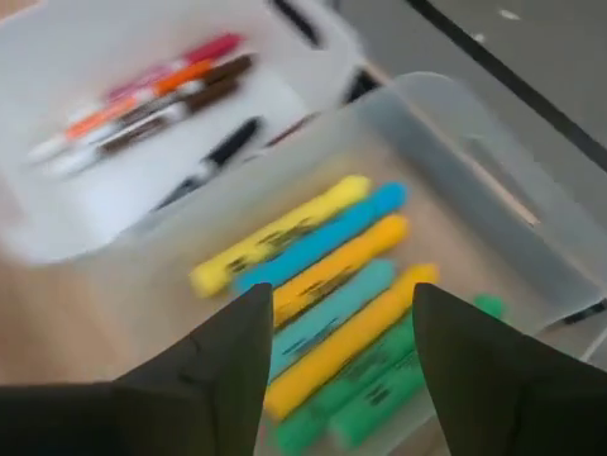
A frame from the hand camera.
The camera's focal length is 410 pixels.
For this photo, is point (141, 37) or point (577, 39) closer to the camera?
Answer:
point (141, 37)
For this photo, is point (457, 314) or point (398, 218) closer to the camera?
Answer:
point (457, 314)
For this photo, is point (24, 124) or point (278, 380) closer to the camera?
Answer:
point (278, 380)
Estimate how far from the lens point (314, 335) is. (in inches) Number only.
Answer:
8.6
